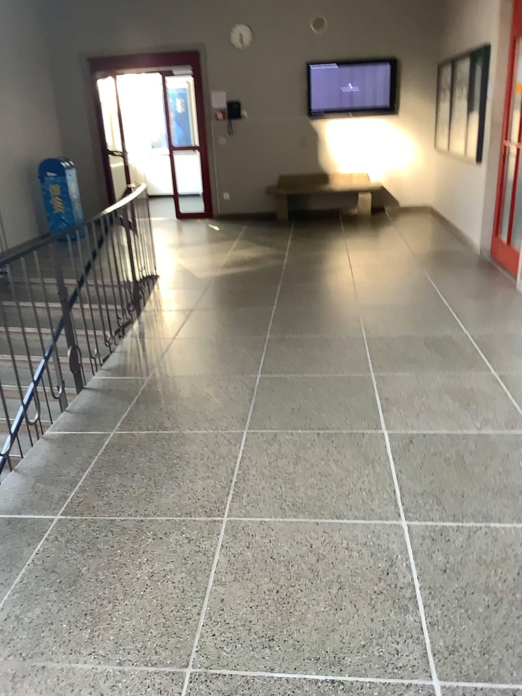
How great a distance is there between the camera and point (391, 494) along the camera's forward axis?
2.38 meters

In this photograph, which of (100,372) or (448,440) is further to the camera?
(100,372)

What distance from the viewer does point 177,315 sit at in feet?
15.3

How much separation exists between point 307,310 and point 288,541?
270cm

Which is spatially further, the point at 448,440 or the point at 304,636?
the point at 448,440

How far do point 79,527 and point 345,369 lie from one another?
1.85m

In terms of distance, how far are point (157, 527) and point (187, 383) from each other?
4.31ft

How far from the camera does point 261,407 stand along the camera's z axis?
124 inches

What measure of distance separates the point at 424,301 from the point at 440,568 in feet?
9.81

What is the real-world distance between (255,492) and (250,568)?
450 mm

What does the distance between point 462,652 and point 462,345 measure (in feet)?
7.88

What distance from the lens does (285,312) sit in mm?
4613

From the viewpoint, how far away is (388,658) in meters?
1.66

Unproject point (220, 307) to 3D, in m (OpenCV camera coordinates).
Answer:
(-0.35, -0.32, 4.81)

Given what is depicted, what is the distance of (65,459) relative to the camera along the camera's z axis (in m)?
2.76

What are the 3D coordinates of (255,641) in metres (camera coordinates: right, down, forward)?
(-0.02, 0.89, 1.74)

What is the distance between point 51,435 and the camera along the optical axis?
2971 millimetres

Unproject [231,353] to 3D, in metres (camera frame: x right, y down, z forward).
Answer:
(-0.21, 0.05, 3.88)

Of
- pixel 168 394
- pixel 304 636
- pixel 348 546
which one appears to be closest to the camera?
pixel 304 636

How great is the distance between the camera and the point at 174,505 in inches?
94.3

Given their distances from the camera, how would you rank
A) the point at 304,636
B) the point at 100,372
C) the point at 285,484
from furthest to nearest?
the point at 100,372, the point at 285,484, the point at 304,636

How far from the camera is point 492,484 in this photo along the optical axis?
241cm

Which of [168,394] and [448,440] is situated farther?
[168,394]
